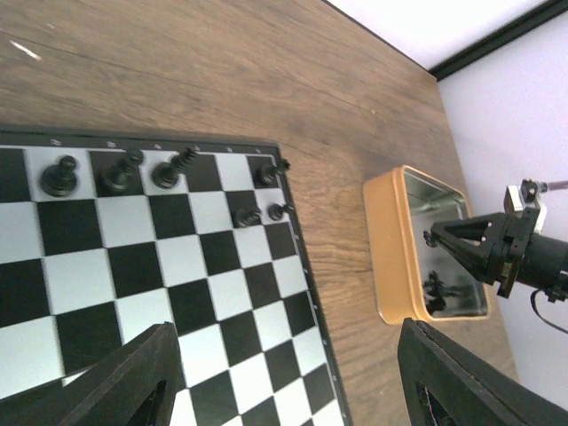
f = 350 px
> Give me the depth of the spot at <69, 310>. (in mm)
188 mm.
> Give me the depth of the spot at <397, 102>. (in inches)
23.3 in.
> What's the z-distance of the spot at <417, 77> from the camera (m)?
0.692 m.
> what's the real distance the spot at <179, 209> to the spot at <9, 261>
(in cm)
10.1 cm.
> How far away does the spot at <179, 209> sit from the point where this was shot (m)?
0.248 m.
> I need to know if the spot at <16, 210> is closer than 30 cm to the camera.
Yes.
